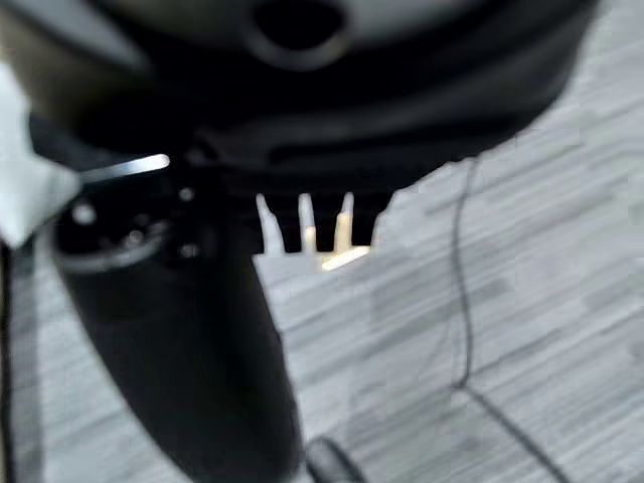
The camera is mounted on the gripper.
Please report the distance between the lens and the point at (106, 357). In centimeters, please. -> About 7.0 centimetres.
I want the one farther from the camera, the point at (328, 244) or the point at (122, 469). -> I'd go with the point at (122, 469).
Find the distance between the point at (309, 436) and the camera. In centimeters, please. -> 56.3 centimetres from the camera.
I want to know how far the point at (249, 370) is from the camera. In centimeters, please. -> 8.0 centimetres or so.
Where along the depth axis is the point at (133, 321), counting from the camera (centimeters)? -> Approximately 6.5 centimetres.
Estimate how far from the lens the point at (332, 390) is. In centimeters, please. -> Roughly 58.8 centimetres.
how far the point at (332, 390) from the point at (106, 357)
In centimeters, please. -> They're about 57.9 centimetres apart.
